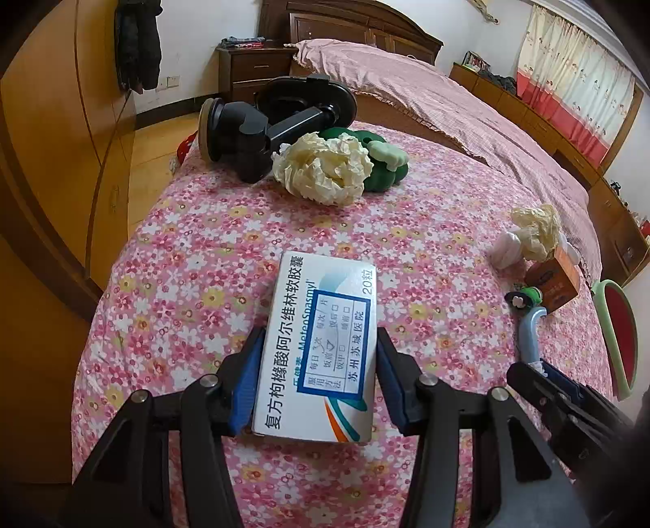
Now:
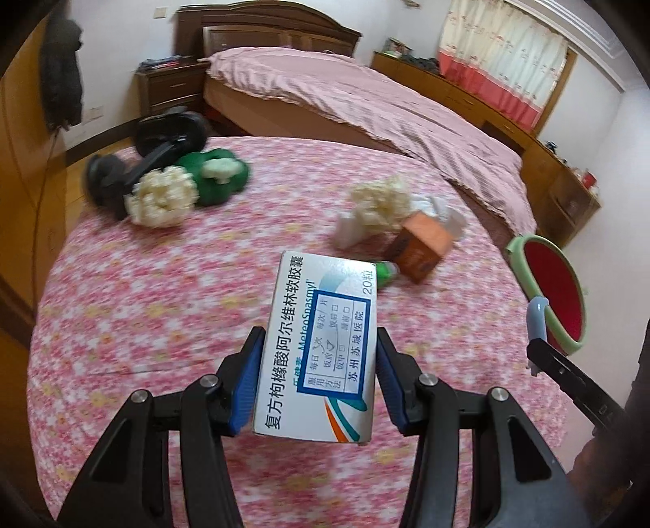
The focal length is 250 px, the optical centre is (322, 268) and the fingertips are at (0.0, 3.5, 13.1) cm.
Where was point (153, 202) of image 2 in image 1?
[321, 170]
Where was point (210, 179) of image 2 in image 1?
[379, 162]
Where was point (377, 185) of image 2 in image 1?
[541, 214]
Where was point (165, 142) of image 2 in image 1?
[310, 107]
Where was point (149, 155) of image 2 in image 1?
[294, 116]
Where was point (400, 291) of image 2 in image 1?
[540, 319]
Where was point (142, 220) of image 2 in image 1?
[293, 189]
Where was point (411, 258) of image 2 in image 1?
[552, 289]
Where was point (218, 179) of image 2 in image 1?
[388, 165]
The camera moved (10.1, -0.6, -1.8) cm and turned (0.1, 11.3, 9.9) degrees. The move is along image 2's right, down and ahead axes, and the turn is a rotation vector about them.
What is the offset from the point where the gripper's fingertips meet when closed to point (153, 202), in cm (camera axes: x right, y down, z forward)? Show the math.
In image 1: (321, 170)
Lens distortion: too large to triangulate
Estimated depth ≈ 17.3 cm
Right of the camera ≈ -14.4 cm
Down from the camera ≈ -5.7 cm
From the fingertips = (right, down, depth) − fingertips = (-14.4, -5.7, 17.3) − (0.0, 3.5, 13.1) = (-14.4, -9.2, 4.2) cm
Between the fingers? no
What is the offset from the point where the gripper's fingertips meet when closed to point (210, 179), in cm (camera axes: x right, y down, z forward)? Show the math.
In image 1: (379, 162)
Lens distortion: too large to triangulate
Estimated depth ≈ 21.5 cm
Right of the camera ≈ -10.9 cm
Down from the camera ≈ -8.6 cm
From the fingertips = (right, down, depth) − fingertips = (-10.9, -8.6, 21.5) − (0.0, 3.5, 13.1) = (-10.9, -12.1, 8.4) cm
Between the fingers? no
